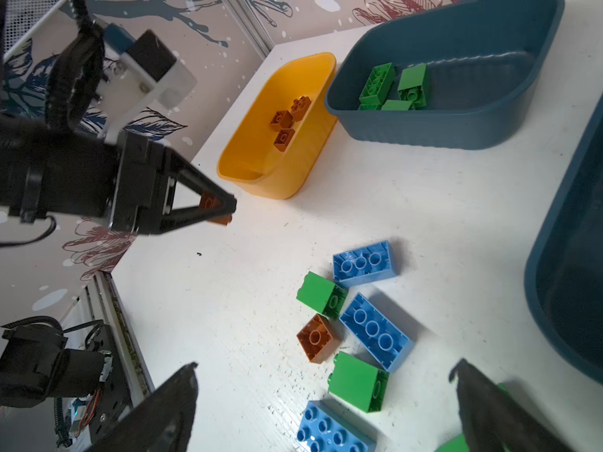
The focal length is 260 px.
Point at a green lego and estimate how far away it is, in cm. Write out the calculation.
Location: (358, 382)
Edge pixels: (333, 372), (384, 395)
Size in pixels = √((384 − 333)² + (395 − 372)²) = 56 px
True size ≈ 4.8 cm
Distance = focal length × true size / size in pixels = 260 × 4.8 / 56 = 22.3 cm
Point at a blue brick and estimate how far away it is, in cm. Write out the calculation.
Location: (386, 342)
Edge pixels: (364, 345), (388, 319)
Size in pixels = √((388 − 364)² + (345 − 319)²) = 35 px
True size ≈ 3.1 cm
Distance = focal length × true size / size in pixels = 260 × 3.1 / 35 = 23.0 cm
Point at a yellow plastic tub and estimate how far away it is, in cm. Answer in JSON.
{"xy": [281, 168], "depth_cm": 35.5}
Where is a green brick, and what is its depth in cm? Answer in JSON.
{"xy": [373, 95], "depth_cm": 37.5}
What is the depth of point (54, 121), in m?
0.16
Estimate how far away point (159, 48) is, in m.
0.20
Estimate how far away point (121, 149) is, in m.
0.18
